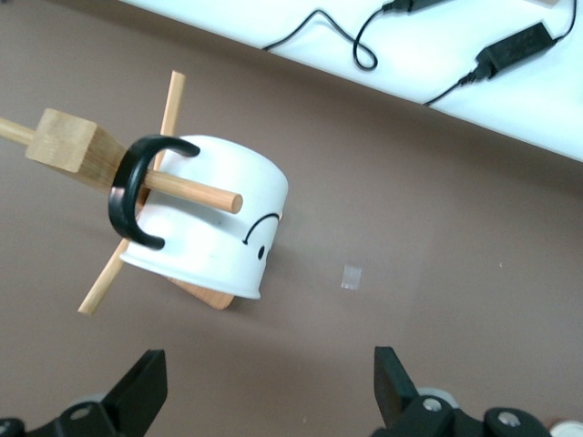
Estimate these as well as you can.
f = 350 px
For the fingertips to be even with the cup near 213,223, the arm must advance 4.6 cm.
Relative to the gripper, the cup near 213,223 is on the left.
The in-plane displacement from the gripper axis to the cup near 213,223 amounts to 3.7 cm left and 5.8 cm up.
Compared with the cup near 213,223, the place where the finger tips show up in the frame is lower.
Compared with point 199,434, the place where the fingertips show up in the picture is higher.
